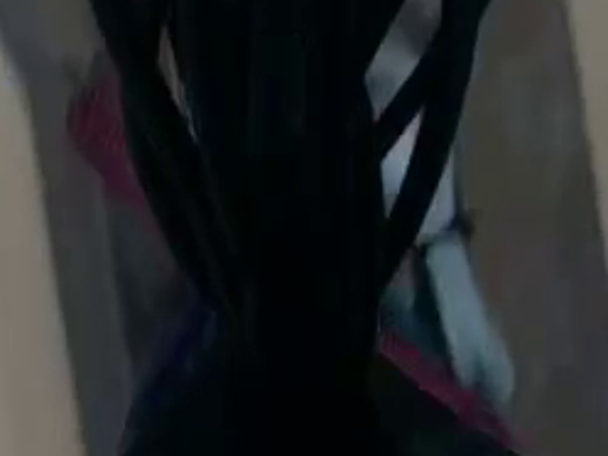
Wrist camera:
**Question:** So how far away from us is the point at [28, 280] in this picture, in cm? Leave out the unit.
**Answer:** 26.3

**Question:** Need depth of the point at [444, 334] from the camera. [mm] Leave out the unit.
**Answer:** 256

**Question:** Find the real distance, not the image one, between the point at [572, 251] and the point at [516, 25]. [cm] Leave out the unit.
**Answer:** 8.0

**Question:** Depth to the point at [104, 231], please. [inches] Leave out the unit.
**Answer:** 10.4

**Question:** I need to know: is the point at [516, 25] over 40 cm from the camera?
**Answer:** No.

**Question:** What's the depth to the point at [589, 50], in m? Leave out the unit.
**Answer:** 0.284

